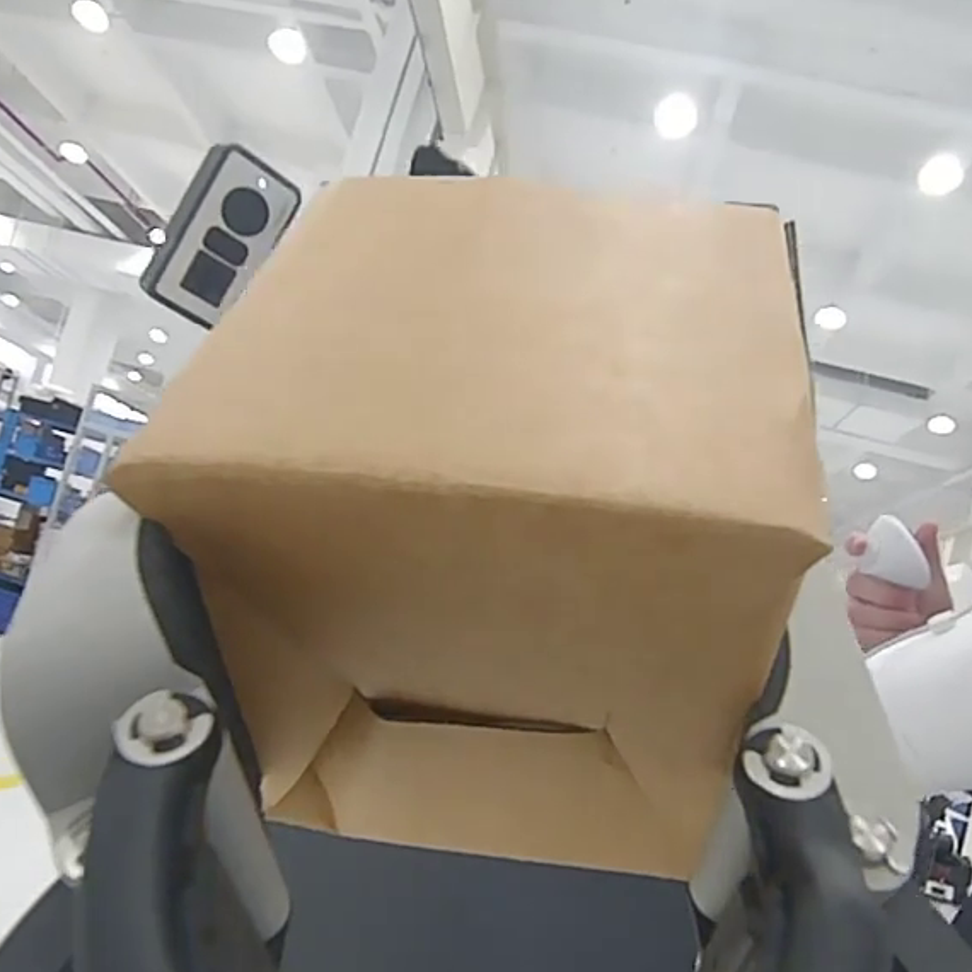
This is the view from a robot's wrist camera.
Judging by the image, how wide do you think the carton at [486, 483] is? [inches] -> Approximately 3.0 inches.
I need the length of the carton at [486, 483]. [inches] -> Probably 4.3 inches.
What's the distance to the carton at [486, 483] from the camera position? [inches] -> Around 3.4 inches.
